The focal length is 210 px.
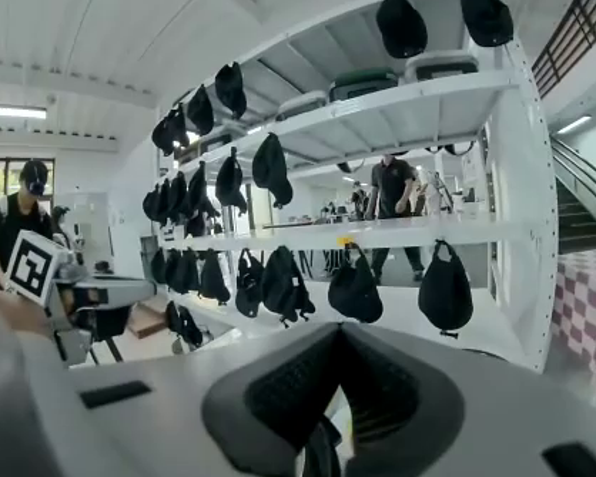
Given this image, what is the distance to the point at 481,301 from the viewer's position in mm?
767

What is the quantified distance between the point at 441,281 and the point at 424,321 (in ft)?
1.360

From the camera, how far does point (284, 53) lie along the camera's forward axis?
0.800 meters

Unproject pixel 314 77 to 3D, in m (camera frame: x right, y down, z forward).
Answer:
(0.056, -0.901, 1.019)

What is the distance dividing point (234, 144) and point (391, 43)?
71.6 centimetres

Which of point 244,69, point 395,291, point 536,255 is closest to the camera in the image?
point 536,255

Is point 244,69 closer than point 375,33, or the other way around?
point 375,33

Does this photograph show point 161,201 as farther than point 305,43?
Yes

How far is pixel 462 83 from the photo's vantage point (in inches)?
15.00

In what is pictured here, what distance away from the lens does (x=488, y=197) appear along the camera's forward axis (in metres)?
0.785

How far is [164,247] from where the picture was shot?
54.43 inches

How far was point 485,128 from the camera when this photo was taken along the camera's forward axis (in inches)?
28.38

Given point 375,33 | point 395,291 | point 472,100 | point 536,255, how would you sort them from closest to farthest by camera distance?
1. point 536,255
2. point 472,100
3. point 375,33
4. point 395,291

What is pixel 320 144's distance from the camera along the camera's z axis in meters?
0.984

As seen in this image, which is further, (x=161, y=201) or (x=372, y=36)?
(x=161, y=201)

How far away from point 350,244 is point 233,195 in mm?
491

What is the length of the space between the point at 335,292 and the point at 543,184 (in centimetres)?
66.0

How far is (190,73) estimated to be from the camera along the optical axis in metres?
1.952

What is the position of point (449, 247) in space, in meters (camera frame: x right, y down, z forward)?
(0.384, 0.029, 0.462)

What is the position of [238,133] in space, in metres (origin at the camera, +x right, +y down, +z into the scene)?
(-0.374, -0.621, 1.213)

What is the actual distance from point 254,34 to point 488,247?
2.409m

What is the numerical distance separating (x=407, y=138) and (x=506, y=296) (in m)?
0.950

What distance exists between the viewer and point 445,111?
56.0 centimetres
